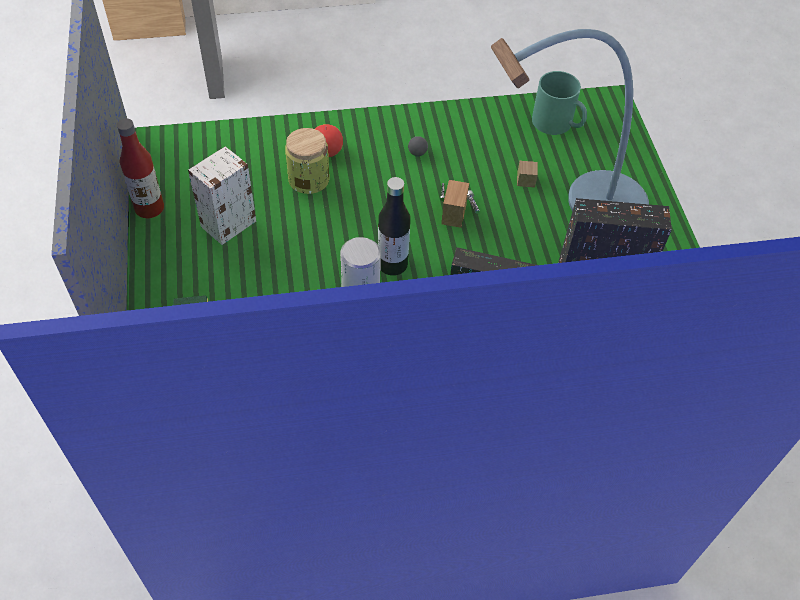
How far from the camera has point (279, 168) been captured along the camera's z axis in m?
1.932

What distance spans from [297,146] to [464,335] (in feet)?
2.713

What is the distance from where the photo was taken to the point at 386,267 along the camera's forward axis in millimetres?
1758

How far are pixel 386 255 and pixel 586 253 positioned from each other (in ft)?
1.230

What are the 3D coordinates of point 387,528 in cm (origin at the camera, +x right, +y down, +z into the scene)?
(-2.2, 40.4, 159.9)

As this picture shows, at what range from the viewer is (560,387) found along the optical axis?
127.2 centimetres

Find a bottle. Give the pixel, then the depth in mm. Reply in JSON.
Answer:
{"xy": [394, 230], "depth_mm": 1663}

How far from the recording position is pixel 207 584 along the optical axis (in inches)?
66.26

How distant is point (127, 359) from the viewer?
41.16 inches

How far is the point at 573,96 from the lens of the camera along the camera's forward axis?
1938mm

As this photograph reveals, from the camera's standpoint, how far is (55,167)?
9.570 ft

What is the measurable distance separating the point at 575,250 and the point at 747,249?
0.595 m

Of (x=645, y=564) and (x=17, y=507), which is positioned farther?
(x=17, y=507)

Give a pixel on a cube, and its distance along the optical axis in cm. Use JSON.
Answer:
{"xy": [527, 174], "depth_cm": 189.3}

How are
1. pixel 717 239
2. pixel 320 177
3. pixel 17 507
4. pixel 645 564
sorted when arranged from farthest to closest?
1. pixel 717 239
2. pixel 17 507
3. pixel 645 564
4. pixel 320 177

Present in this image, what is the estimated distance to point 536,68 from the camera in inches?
128.76

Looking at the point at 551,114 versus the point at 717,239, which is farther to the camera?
the point at 717,239

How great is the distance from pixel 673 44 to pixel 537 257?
1935 mm

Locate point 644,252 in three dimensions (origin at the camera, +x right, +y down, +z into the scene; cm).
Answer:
(44.8, -8.7, 165.6)
